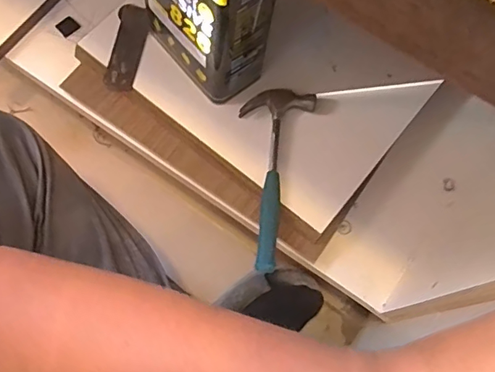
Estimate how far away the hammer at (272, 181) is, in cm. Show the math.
Edges: (299, 94), (256, 272)
True size parallel to the image plane ≈ 23.9 cm
Size in the image = √((299 - 256)² + (272 - 94)²) = 183 px
Focal length ≈ 470 px
Depth = focal length · true size / size in the image = 470 · 23.9 / 183 = 61.4 cm
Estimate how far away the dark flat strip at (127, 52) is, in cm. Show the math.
Edges: (136, 5), (118, 91)
True size parallel to the image plane ≈ 12.7 cm
Size in the image = √((136 - 118)² + (91 - 5)²) = 88 px
Depth = focal length · true size / size in the image = 470 · 12.7 / 88 = 67.8 cm
